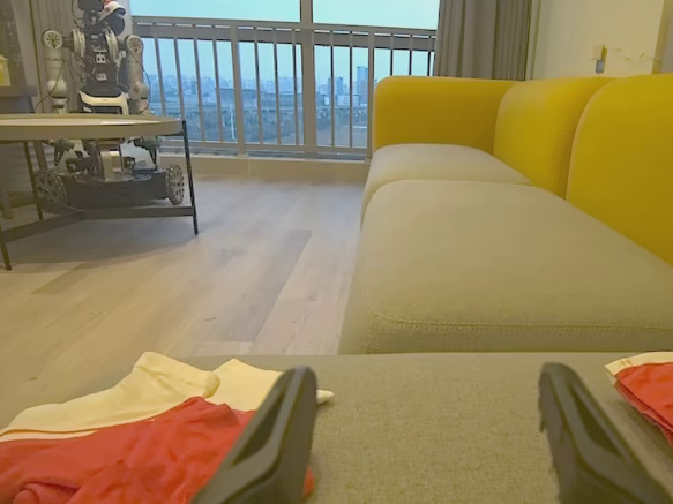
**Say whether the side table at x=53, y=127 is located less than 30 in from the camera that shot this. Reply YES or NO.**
NO

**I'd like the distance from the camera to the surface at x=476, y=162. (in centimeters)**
221.0 cm.

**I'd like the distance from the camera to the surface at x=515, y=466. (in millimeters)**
I'd estimate 338 mm.

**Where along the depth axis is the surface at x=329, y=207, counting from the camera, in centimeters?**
Its depth is about 310.8 cm.

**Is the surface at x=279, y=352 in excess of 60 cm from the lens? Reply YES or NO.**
YES

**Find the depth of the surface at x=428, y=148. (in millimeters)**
The surface at x=428, y=148 sits about 2631 mm away.

